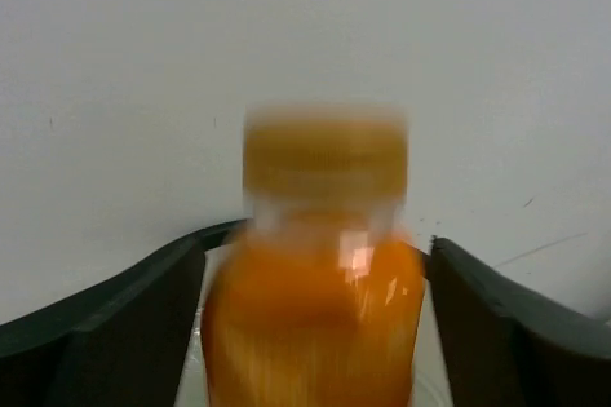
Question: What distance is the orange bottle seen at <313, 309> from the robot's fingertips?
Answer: About 23 millimetres from the orange bottle seen at <313, 309>.

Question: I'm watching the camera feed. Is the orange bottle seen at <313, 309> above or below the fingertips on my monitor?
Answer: In the picture, the orange bottle seen at <313, 309> is below the fingertips.

